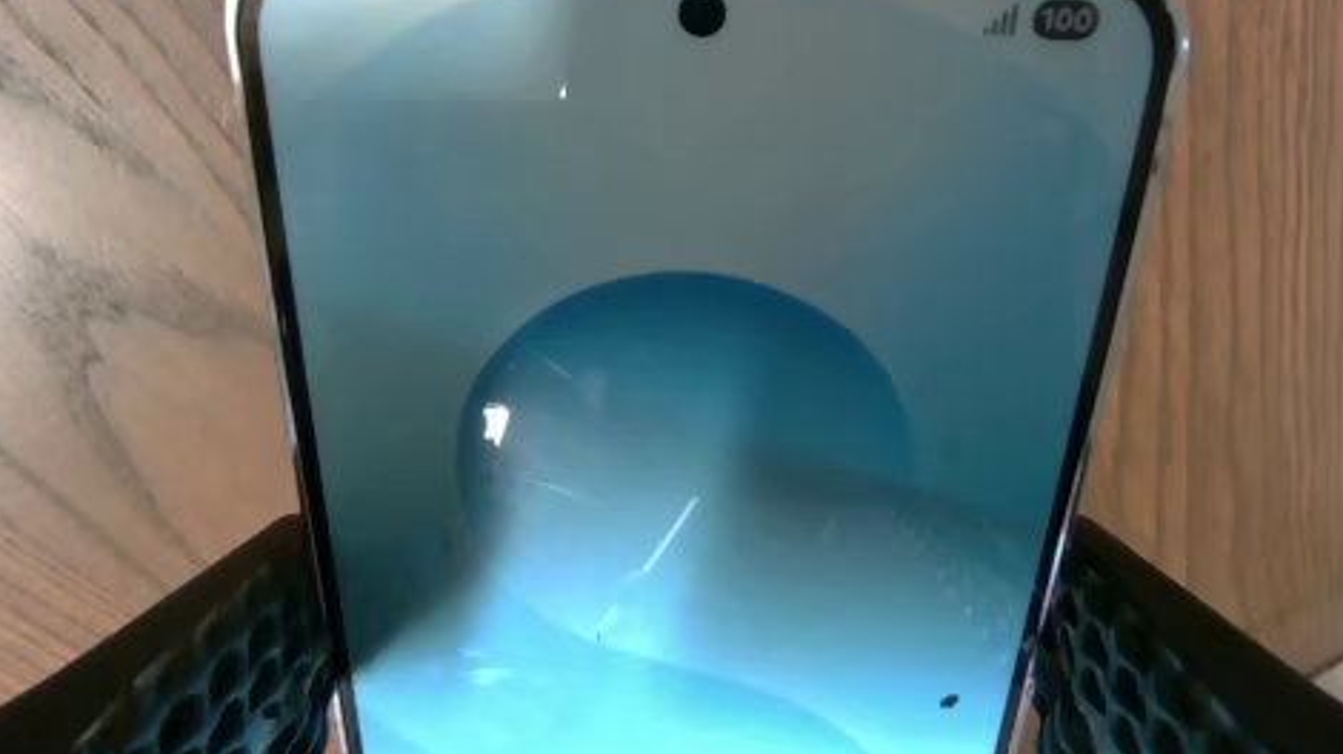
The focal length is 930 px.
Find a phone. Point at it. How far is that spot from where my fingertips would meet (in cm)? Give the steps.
Where the fingertips would meet: at (661, 578), depth ≈ 9.5 cm
Phone: at (704, 181), depth ≈ 7.2 cm
Forward = object depth − fingertip depth = 7.2 − 9.5 = -2.3 cm
Right of the fingertips ≈ 0.4 cm
Down from the fingertips ≈ -3.9 cm
Straight-line distance = √(forward² + right² + down²) = √((-2.3)² + 0.4² + (-3.9)²) = 4.5 cm
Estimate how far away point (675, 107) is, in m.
0.070
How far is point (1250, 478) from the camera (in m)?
0.395
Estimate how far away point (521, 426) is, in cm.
8.1
